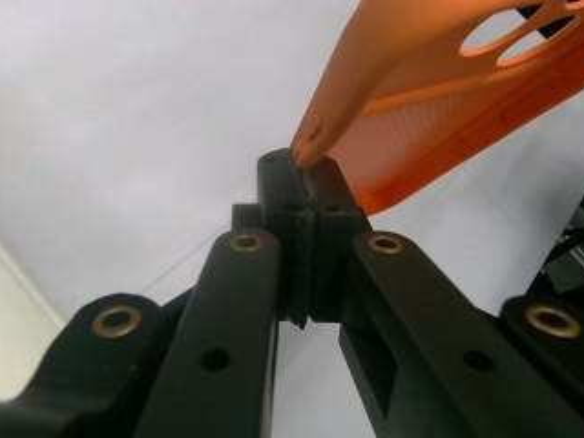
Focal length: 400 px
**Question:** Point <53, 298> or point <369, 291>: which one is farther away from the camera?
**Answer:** point <53, 298>

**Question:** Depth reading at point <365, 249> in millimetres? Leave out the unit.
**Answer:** 80

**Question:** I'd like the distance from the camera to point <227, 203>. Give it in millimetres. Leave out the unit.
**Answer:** 271

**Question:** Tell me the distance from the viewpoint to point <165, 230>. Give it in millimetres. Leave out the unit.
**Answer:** 249

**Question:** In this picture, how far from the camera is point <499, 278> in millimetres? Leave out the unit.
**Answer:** 338

